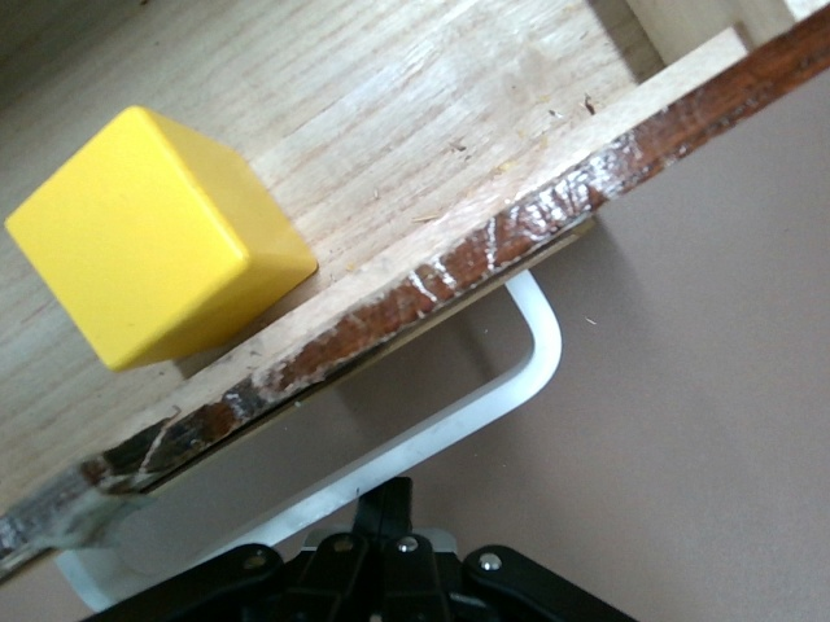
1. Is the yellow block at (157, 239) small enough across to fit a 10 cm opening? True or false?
true
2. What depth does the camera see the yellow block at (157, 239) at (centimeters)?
In this image, the depth of the yellow block at (157, 239) is roughly 12.2 cm.
